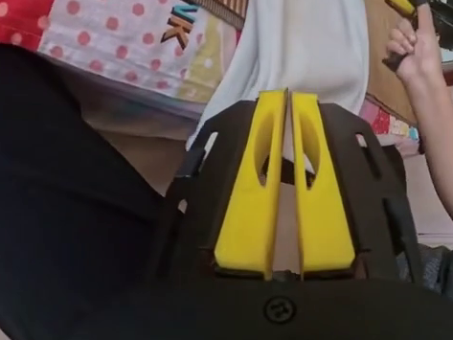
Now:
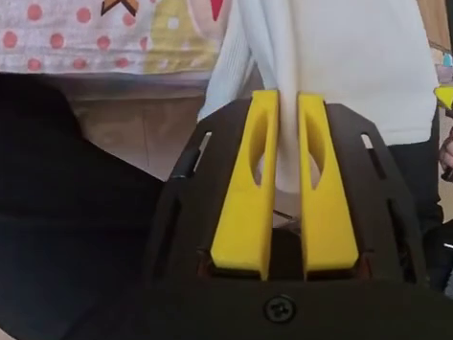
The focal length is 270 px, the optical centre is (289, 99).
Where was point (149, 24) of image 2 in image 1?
[191, 59]
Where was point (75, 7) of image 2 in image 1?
[143, 30]
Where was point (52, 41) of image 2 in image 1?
[117, 51]
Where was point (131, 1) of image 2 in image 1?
[183, 38]
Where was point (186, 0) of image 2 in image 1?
[220, 47]
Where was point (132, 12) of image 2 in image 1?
[182, 47]
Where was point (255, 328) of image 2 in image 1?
on the gripper
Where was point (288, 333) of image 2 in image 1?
on the gripper
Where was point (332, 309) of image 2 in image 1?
on the gripper
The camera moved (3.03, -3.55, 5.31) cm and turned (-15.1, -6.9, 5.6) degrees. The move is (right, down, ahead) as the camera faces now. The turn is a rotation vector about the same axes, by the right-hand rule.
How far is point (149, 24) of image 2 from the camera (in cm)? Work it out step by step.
Match in image 1: (191, 59)
Lens distortion: too large to triangulate
Depth by eye ≈ 16.5 cm
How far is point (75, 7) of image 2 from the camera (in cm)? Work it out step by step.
Match in image 1: (143, 30)
Lens distortion: too large to triangulate
Depth by eye ≈ 12.3 cm
